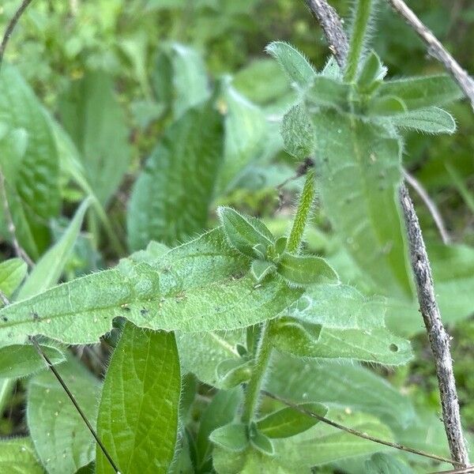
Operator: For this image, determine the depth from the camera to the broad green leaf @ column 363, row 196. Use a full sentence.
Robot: The camera depth at the broad green leaf @ column 363, row 196 is 29.1 centimetres.
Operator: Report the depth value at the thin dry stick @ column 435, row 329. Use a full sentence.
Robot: The camera sees the thin dry stick @ column 435, row 329 at a depth of 36.1 centimetres.
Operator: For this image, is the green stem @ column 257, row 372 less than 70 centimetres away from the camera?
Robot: Yes
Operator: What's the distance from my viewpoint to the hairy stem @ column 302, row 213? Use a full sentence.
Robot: Along the camera's viewing axis, the hairy stem @ column 302, row 213 is 34.2 centimetres out.
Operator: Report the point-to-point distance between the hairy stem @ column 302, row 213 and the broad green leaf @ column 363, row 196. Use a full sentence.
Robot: The hairy stem @ column 302, row 213 and the broad green leaf @ column 363, row 196 sit about 5.3 centimetres from each other.
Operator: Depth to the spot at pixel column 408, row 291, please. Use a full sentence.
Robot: From the viewpoint of this photo, the spot at pixel column 408, row 291 is 27.8 centimetres away.
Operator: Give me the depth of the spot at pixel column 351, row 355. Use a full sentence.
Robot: The estimated depth of the spot at pixel column 351, row 355 from the camera is 35.8 centimetres.
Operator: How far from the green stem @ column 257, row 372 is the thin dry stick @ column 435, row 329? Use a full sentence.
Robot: In the real scene, the thin dry stick @ column 435, row 329 and the green stem @ column 257, row 372 are separated by 6.9 centimetres, point to point.
